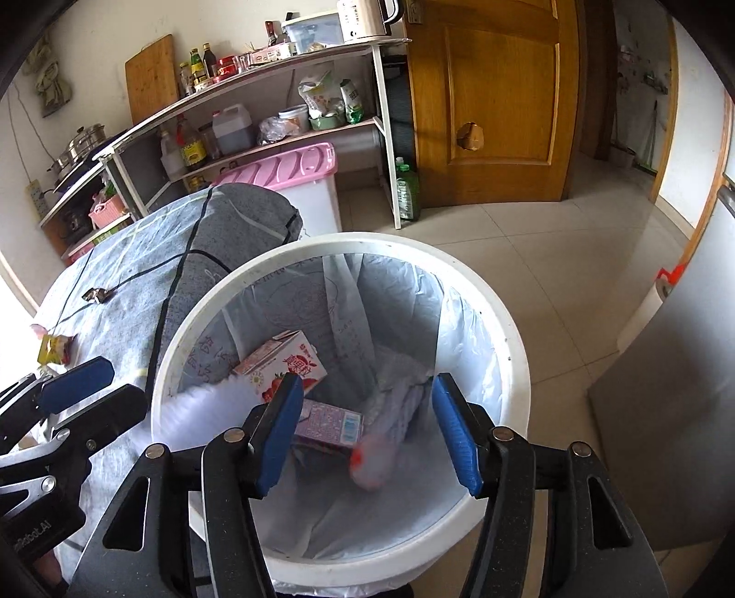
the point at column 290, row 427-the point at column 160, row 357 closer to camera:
point at column 290, row 427
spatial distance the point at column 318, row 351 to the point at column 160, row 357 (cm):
15
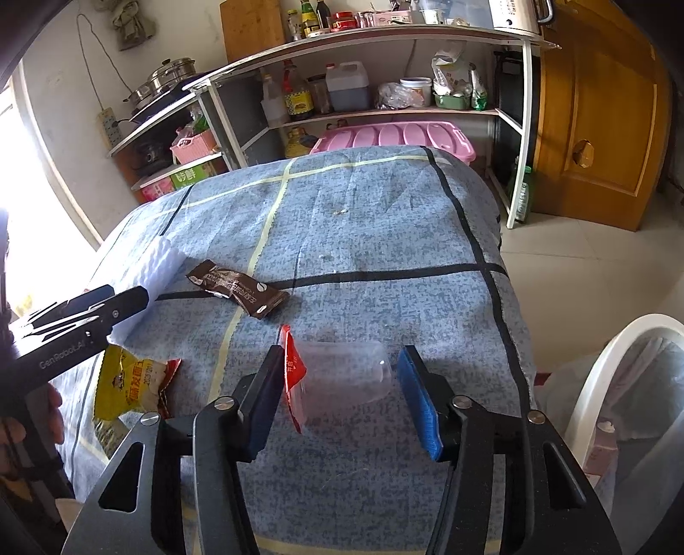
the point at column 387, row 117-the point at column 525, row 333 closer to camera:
point at column 525, row 333
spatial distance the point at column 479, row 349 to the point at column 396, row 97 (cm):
100
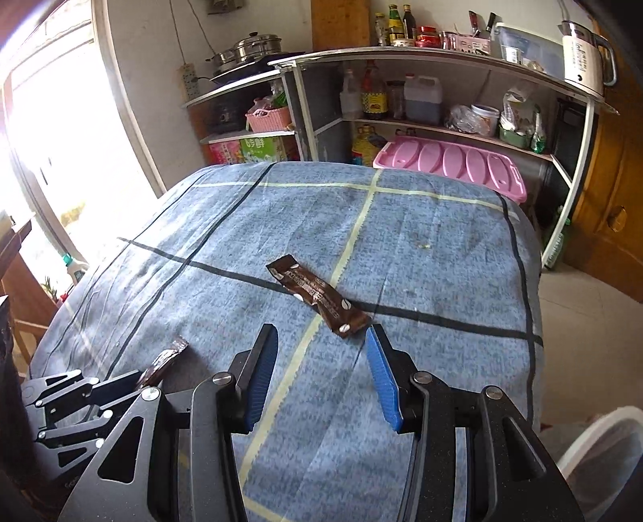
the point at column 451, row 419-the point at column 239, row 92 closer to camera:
point at column 451, row 419
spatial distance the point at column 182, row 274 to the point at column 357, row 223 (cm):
19
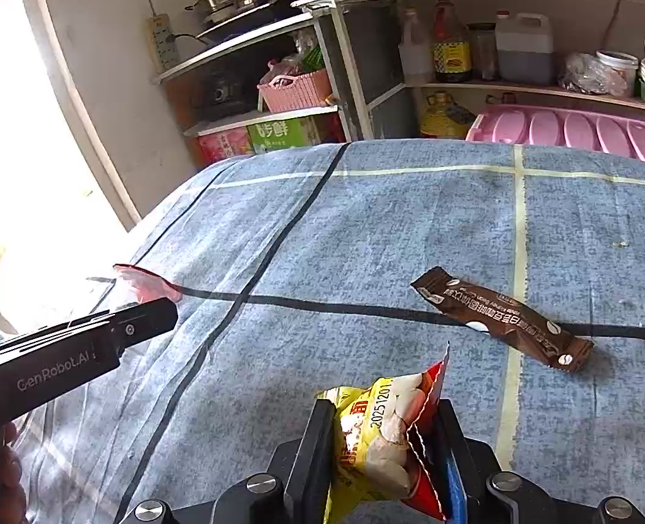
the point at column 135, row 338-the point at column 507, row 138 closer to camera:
point at column 135, row 338
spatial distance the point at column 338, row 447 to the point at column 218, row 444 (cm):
9
